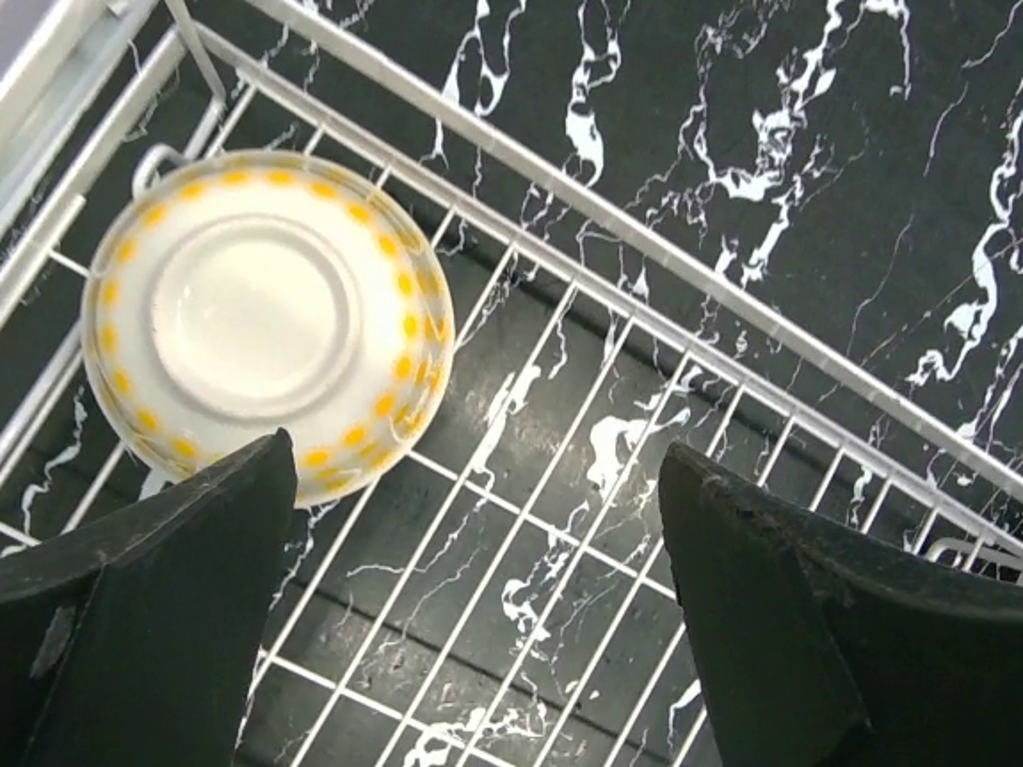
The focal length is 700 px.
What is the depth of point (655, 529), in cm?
31.4
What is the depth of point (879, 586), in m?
0.07
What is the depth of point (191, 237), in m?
0.18
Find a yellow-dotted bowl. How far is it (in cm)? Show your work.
Position in the image: (264, 296)
Edges: (87, 285), (451, 361)
Apparent size = √((451 − 87)² + (361 − 285)²) = 372 px
Physical size ≈ 10.8 cm
Depth = focal length × physical size ÷ apparent size = 700 × 10.8 ÷ 372 = 20.3 cm
